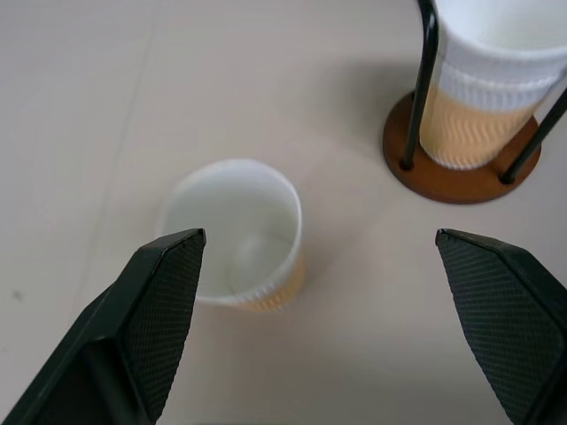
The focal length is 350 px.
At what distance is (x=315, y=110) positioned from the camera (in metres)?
0.293

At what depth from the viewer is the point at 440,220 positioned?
0.239 meters

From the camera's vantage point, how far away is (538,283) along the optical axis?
67 millimetres

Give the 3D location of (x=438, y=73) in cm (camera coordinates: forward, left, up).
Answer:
(19.1, -8.6, 7.7)

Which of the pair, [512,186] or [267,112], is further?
[267,112]

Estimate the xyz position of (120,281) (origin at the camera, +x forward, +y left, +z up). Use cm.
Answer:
(6.8, 3.2, -1.3)

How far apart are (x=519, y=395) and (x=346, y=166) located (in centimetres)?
21.2

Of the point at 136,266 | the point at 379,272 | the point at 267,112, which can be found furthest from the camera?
the point at 267,112

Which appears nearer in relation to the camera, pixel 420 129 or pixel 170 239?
pixel 170 239

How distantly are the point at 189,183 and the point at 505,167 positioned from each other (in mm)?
209

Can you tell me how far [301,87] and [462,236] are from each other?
24.7 centimetres

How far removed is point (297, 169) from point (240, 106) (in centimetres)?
8.7

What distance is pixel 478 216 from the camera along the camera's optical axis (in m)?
0.235

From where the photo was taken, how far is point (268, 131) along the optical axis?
0.967ft

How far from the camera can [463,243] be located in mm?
89

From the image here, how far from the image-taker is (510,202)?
235mm

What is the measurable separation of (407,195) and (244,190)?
0.403ft

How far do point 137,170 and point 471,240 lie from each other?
28.9 cm

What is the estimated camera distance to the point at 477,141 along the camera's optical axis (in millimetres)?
216

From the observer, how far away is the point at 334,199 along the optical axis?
0.260 meters

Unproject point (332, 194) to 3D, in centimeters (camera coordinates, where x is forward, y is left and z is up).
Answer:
(26.1, -3.7, 1.5)

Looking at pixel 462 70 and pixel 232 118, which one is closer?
pixel 462 70

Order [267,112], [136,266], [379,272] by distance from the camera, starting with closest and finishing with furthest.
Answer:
[136,266] → [379,272] → [267,112]
